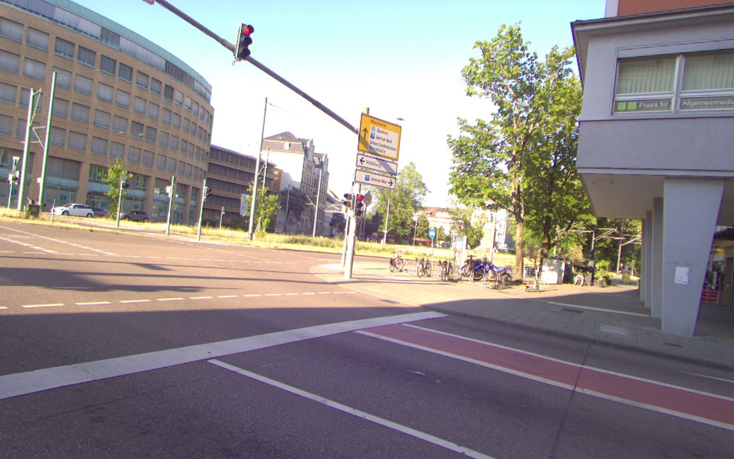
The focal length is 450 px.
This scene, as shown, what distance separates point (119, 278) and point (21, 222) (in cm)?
1744

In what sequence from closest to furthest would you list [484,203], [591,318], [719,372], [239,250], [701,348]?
1. [719,372]
2. [701,348]
3. [591,318]
4. [239,250]
5. [484,203]

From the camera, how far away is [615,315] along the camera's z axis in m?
15.4

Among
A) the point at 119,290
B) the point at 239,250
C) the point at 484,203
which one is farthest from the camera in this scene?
the point at 484,203

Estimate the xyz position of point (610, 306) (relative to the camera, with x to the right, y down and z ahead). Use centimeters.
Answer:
(995, 302, 1890)

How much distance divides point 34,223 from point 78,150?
42.4m

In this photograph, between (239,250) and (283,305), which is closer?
(283,305)

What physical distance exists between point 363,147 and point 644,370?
11.3 metres

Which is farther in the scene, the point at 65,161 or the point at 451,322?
the point at 65,161

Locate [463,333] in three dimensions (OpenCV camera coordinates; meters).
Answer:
(1.92, 2.01, 9.11)

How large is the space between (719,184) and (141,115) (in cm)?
7002

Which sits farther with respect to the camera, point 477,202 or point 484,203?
point 484,203

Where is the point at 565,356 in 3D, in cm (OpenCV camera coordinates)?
(358, 221, 833)

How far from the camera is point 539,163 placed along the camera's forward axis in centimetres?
2732

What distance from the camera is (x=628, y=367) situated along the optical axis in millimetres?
8042

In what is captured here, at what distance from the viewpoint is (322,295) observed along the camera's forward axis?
1184cm

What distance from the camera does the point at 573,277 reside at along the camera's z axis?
1363 inches

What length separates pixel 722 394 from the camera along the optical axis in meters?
6.99

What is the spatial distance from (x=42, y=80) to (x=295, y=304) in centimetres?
6144

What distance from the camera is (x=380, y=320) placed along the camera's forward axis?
914 cm

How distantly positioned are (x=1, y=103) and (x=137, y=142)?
17099 mm

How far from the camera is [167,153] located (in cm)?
7177

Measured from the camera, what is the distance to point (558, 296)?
71.6 feet
